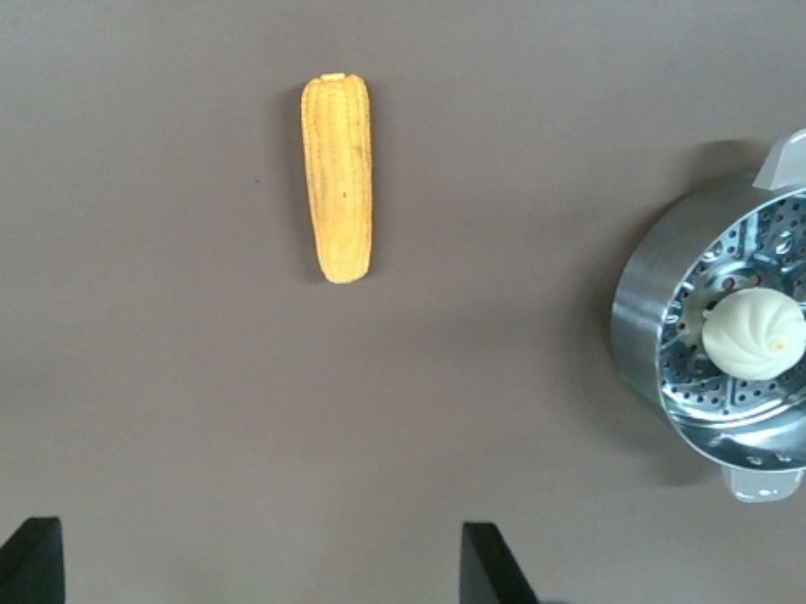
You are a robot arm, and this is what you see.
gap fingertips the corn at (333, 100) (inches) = 14.5
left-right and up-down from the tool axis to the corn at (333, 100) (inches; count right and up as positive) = (1.1, 6.2)
